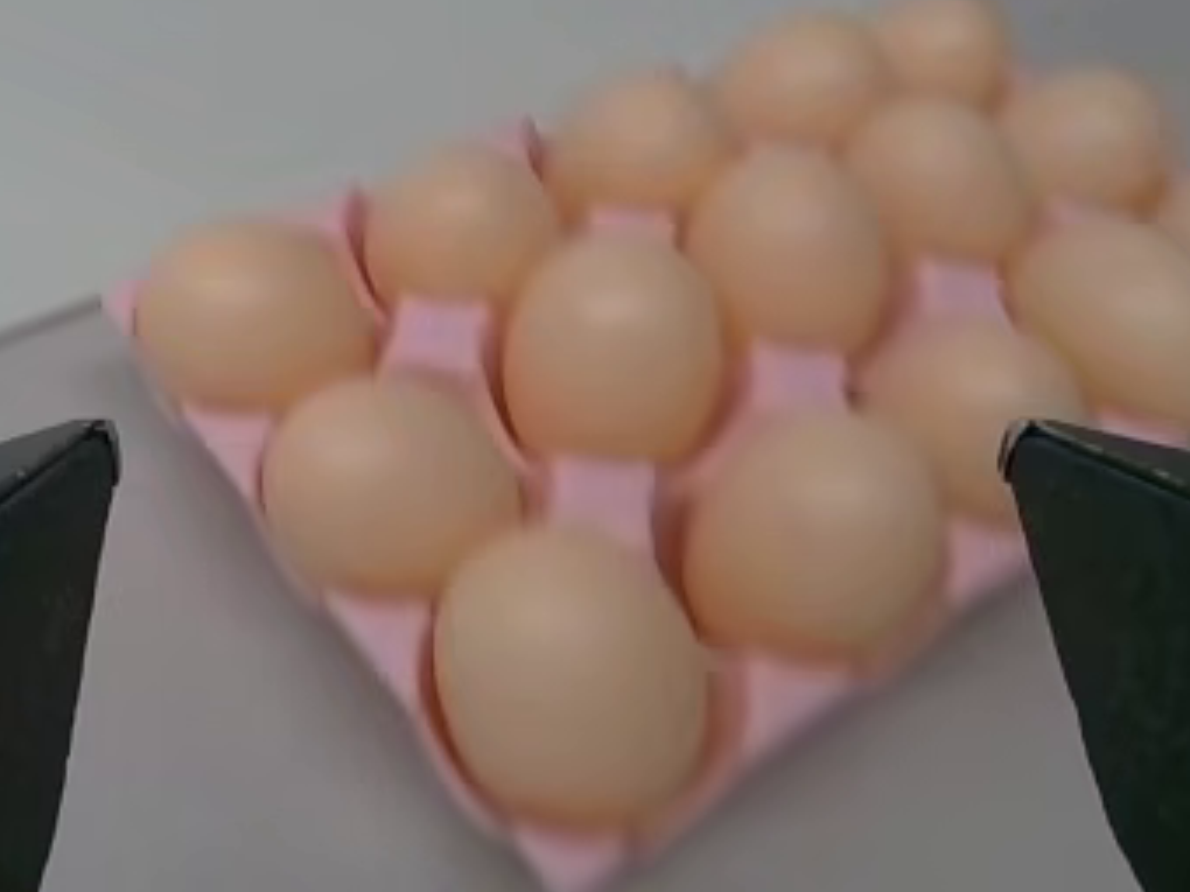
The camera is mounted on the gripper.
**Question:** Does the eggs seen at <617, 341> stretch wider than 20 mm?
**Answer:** Yes

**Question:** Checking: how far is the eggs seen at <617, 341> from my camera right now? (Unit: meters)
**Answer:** 0.232 m

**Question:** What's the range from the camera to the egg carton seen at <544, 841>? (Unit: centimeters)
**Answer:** 19.0 cm

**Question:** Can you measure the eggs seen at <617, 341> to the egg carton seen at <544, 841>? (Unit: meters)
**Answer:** 0.084 m

